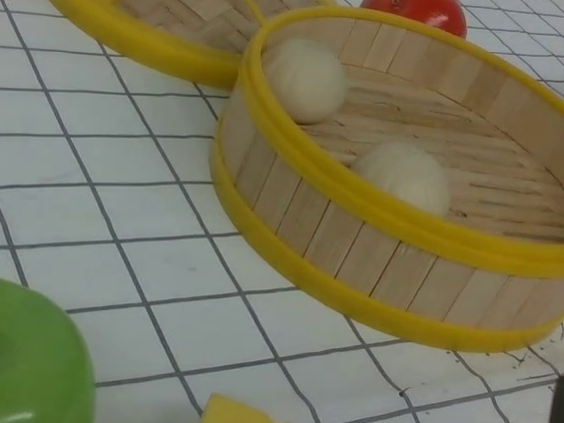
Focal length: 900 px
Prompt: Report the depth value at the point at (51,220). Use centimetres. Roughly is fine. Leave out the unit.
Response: 41

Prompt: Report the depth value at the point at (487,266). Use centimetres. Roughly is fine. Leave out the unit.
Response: 40

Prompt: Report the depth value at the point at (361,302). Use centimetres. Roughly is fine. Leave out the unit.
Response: 42

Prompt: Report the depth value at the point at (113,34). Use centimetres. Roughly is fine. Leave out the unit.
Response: 54

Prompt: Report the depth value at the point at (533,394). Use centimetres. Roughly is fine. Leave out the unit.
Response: 43

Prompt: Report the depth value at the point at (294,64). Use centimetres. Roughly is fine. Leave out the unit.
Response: 47

